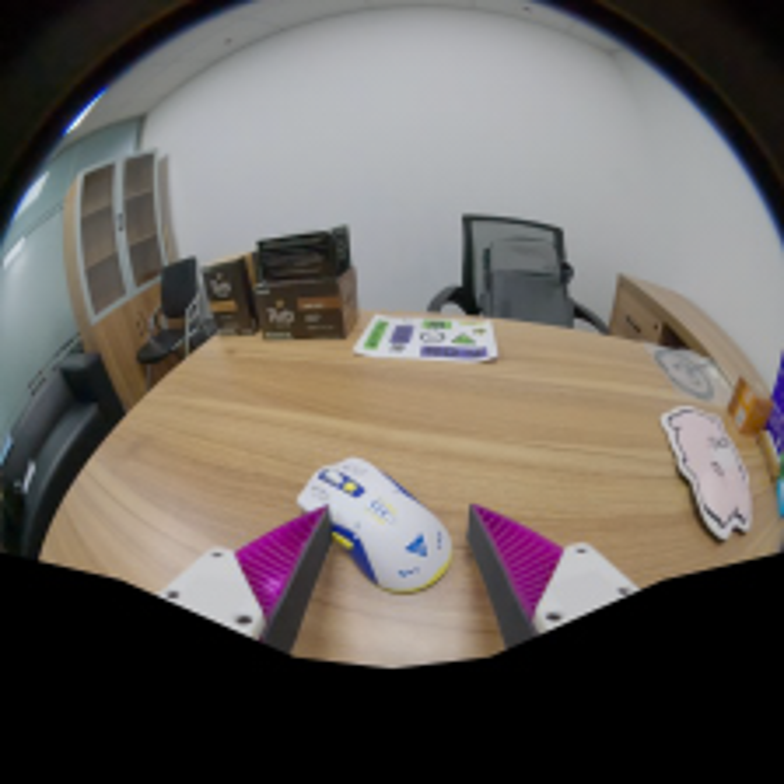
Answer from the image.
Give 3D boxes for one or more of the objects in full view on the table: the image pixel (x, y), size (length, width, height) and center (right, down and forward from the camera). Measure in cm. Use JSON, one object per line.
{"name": "white computer mouse", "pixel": [383, 526], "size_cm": [10.0, 5.4, 4.6], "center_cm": [-1.0, 9.0, 18.8]}

